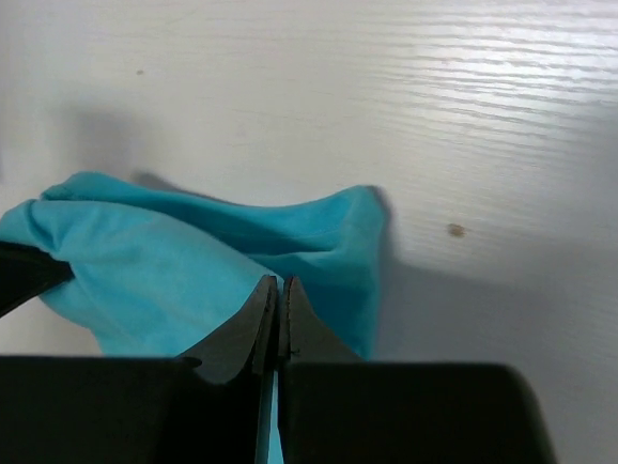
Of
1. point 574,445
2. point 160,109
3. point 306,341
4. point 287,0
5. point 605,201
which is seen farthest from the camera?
point 160,109

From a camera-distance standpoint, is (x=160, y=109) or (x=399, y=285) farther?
(x=160, y=109)

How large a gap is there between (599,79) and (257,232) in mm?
154

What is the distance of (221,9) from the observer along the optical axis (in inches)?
8.28

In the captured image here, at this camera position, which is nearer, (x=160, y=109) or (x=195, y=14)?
(x=195, y=14)

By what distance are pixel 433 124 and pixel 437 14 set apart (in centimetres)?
4.0

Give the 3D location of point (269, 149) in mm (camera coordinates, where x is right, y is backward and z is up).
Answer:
(-20, -211, 42)

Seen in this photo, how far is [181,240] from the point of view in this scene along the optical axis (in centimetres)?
20.2

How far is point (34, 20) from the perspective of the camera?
30.8 centimetres

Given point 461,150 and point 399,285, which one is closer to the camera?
point 461,150

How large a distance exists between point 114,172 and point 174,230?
11.8 centimetres

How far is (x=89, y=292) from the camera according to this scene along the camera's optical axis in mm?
224

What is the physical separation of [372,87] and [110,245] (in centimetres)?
14.7

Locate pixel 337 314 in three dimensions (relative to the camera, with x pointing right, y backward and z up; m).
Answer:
(0.013, -0.188, -0.037)

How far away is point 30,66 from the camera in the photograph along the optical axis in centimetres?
32.6

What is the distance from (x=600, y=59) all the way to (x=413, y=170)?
2.74 inches

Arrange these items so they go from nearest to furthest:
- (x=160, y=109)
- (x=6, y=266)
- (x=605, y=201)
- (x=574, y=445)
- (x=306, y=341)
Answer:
(x=306, y=341)
(x=605, y=201)
(x=574, y=445)
(x=6, y=266)
(x=160, y=109)

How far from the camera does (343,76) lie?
0.182m

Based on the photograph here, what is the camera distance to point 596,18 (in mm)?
132

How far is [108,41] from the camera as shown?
0.265m

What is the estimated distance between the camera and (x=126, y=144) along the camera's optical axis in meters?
0.277

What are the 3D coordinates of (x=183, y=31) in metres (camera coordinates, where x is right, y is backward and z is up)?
(-0.069, -0.228, 0.110)

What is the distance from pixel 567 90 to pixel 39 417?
0.163 m
